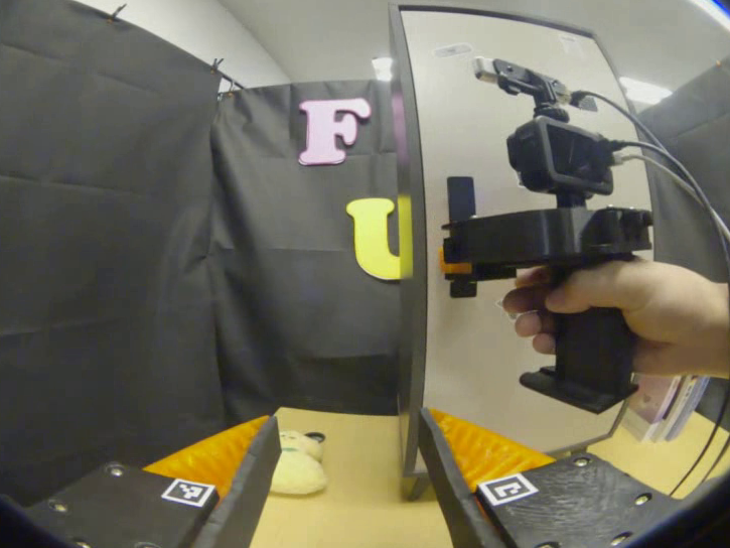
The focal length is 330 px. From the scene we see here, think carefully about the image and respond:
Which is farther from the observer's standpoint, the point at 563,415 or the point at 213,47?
the point at 213,47

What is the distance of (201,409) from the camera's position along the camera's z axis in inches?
35.01

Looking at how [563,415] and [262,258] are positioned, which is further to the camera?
[262,258]

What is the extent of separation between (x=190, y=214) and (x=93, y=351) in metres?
0.584

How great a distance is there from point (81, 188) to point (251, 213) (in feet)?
1.849

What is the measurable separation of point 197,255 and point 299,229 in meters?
0.354

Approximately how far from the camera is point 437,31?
0.338 m

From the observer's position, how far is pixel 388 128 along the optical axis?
1067mm

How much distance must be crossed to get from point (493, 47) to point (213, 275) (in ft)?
3.442

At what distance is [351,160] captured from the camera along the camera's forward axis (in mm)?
1069

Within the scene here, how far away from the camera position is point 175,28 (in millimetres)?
974

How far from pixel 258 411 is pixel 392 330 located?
0.602m

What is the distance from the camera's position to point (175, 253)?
0.866m

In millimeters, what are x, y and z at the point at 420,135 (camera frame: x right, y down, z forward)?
(72, -192, 360)

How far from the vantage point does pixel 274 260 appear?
100.3 centimetres

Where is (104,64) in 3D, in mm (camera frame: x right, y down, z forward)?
(-751, -677, 498)

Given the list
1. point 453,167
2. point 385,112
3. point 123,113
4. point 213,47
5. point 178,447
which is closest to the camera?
point 453,167

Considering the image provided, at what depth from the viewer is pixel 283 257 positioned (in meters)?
1.004

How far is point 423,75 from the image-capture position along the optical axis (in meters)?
0.347

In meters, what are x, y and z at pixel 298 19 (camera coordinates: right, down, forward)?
(-0.441, -2.093, 1.602)

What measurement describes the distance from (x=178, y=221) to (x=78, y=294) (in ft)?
1.407

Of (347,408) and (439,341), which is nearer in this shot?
(439,341)

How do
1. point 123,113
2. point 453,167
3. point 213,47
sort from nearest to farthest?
point 453,167 → point 123,113 → point 213,47
